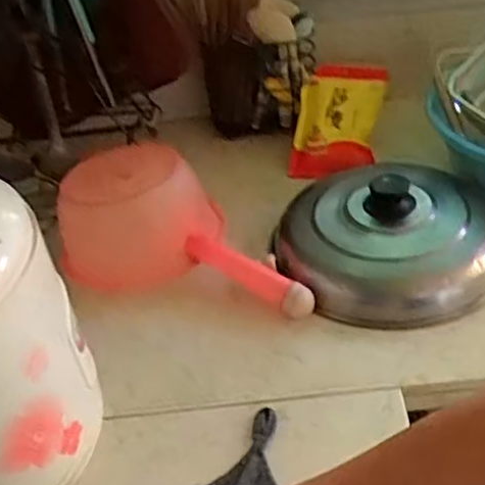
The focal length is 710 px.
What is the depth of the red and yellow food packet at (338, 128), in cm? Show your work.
Endpoints: (321, 63), (321, 177)
Real span ≈ 16.1 cm
Apparent span = 177 − 63 = 114 px
Depth = focal length × real span ÷ apparent span = 710 × 16.1 ÷ 114 = 100.3 cm
